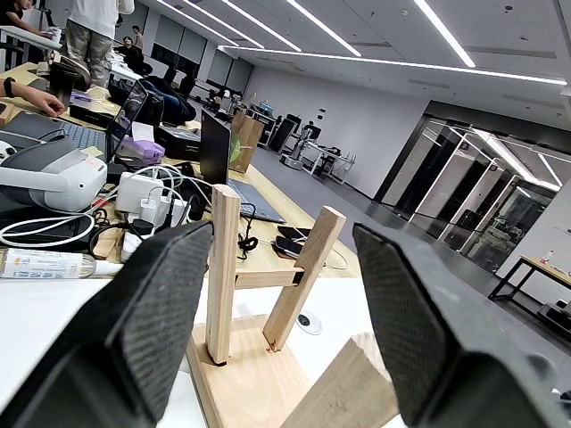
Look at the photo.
<question>What's the camera's distance to the spot at x=244, y=342? Tell me briefly.</question>
<answer>Maybe 37.5 cm.</answer>
<question>Tell me if the spot at x=139, y=226 is beyond 120 cm from the camera. (yes/no)</question>
<answer>No</answer>
<question>What's the depth to the spot at x=108, y=231? Answer in a sentence.</question>
<answer>The camera is 51.7 cm from the spot at x=108, y=231.</answer>
<question>Along the viewing direction, how far away is the spot at x=225, y=239? Tell me briefly.</question>
<answer>Estimated at 26.0 cm.</answer>
<question>Quick sanity check: the spot at x=44, y=171 more than 60 cm out from the camera? (yes/no)</question>
<answer>No</answer>
